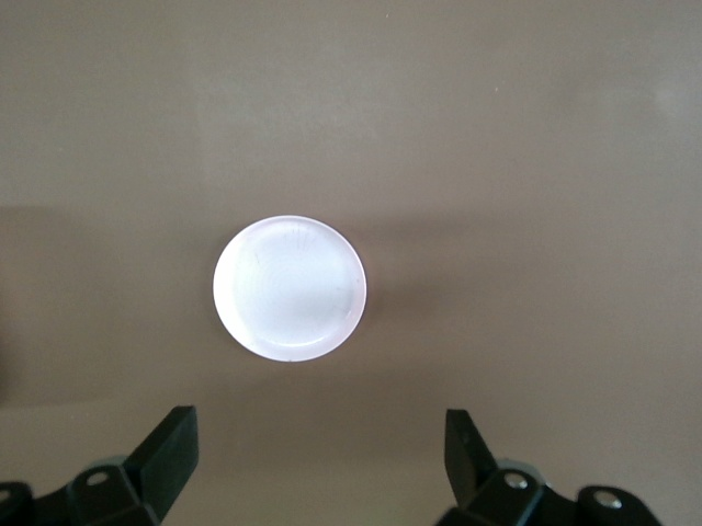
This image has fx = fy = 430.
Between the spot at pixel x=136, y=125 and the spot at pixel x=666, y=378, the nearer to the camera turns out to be the spot at pixel x=136, y=125.
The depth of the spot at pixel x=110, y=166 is 0.490 meters.
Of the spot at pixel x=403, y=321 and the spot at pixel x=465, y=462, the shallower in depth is the spot at pixel x=465, y=462.
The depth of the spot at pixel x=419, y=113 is 0.494 meters.
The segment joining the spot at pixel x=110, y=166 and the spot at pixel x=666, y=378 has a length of 0.779 meters.
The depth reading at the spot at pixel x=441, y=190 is 0.516 meters.
